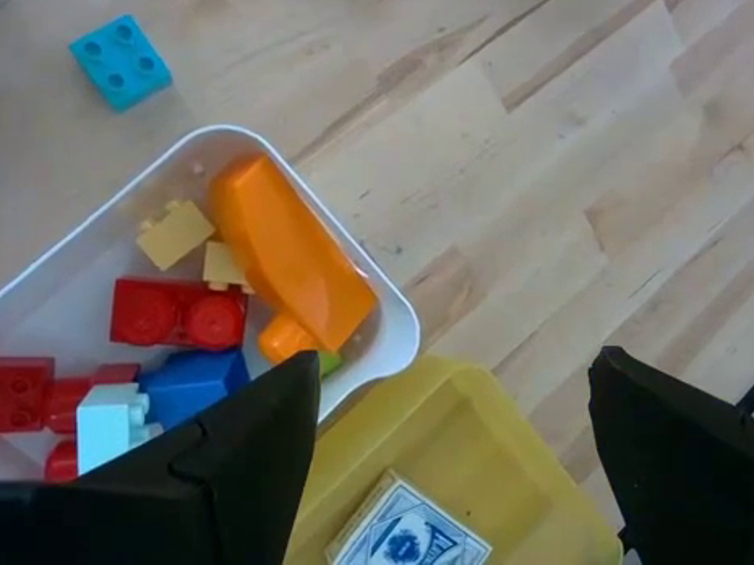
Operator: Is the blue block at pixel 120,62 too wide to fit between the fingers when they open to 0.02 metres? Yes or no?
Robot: yes
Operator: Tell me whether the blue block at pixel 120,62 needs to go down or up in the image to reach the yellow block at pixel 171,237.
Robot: down
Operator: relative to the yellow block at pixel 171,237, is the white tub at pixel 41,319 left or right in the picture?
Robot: left
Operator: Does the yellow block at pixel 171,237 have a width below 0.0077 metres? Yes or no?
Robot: no
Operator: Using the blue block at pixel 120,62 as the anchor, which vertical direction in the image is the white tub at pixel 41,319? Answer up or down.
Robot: down
